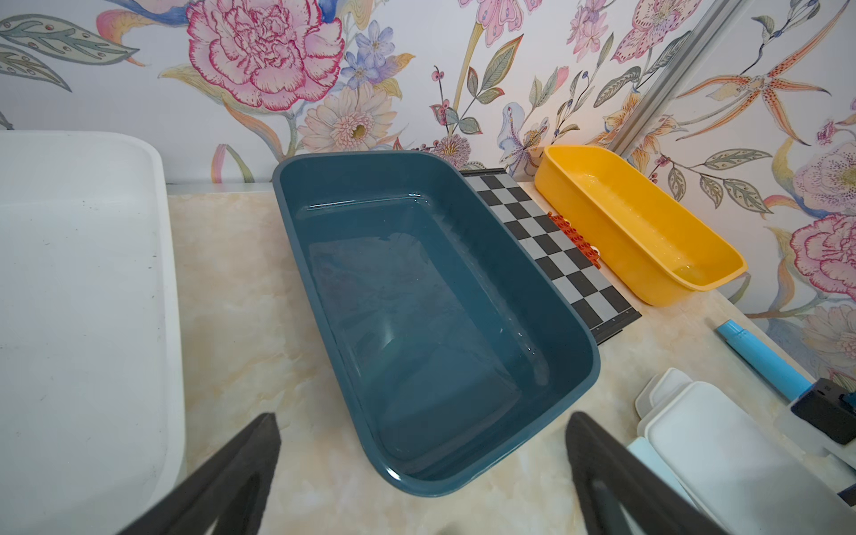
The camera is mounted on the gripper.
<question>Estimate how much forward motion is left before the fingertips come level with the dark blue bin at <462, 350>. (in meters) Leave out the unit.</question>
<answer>0.189</answer>
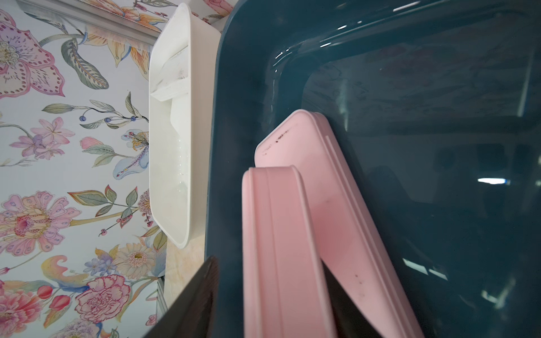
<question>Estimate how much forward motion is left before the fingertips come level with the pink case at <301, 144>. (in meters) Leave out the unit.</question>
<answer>0.084</answer>
